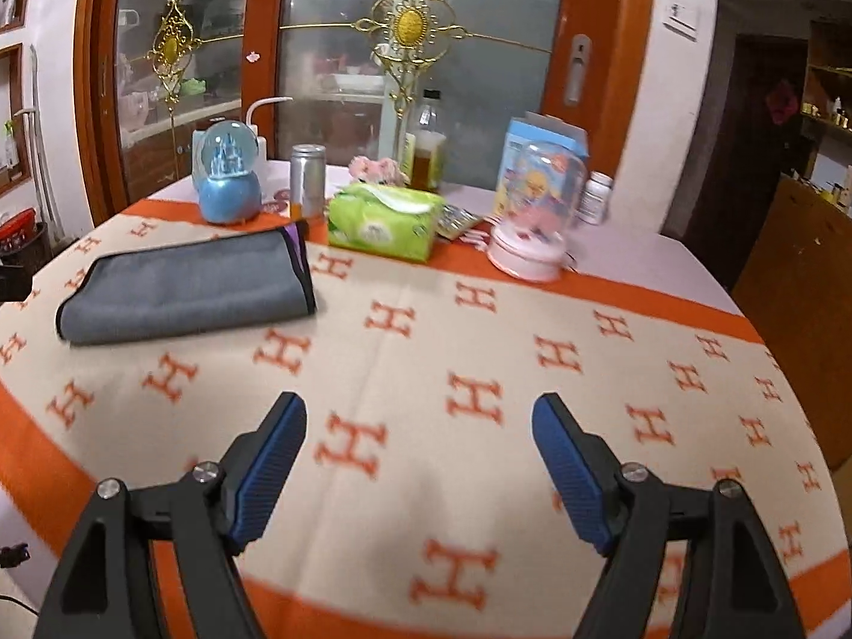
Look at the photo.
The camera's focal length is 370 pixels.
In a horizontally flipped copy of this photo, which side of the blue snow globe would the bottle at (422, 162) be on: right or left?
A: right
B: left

B

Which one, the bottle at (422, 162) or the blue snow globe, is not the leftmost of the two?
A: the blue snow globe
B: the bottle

B

